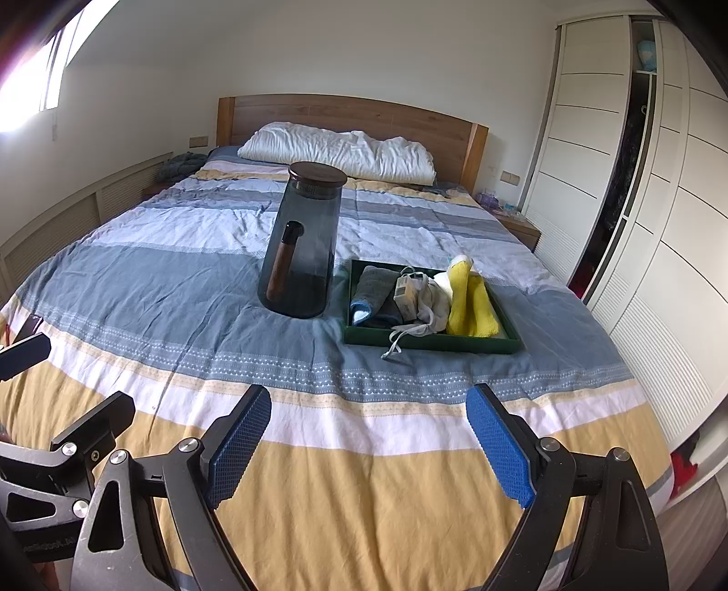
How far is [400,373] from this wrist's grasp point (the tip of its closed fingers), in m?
0.289

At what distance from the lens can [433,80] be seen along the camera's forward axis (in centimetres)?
138.6

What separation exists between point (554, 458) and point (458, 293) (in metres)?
0.476

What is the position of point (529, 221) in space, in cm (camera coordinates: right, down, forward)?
(122.4, -68.3, 181.3)

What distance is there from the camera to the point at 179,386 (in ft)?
1.026

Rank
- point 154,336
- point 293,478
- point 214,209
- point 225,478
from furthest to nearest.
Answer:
point 214,209 > point 154,336 > point 293,478 > point 225,478

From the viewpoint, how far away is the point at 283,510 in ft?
0.747

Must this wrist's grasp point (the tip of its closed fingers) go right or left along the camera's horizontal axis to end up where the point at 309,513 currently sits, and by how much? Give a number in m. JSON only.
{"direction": "left", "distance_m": 0.059}

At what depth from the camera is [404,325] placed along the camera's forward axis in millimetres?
495

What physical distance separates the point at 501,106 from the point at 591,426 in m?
2.080

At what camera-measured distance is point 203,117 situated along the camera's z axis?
4.780ft

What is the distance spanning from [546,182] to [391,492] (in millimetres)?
2173

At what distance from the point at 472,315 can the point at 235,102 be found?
2.026m

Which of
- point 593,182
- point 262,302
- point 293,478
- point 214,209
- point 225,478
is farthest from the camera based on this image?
point 593,182

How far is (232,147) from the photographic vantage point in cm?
142.3

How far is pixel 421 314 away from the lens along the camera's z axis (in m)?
0.478

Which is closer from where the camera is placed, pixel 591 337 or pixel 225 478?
pixel 225 478

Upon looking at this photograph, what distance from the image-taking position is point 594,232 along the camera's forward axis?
1.228 metres

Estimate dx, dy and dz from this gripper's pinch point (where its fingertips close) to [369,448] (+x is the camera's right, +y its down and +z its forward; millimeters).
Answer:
(2, 122, 176)

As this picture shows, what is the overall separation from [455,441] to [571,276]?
1636 mm

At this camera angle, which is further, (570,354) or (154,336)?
(570,354)

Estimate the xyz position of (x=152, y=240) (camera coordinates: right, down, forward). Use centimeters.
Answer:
(-60.5, -20.4, 61.4)

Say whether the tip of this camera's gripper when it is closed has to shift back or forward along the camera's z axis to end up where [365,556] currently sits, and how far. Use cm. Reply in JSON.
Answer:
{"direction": "forward", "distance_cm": 7.3}

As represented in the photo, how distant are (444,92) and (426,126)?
0.305m

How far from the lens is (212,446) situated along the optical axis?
74mm

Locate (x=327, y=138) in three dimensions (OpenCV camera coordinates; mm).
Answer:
(-213, -949, 1336)

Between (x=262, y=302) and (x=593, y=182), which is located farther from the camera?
(x=593, y=182)
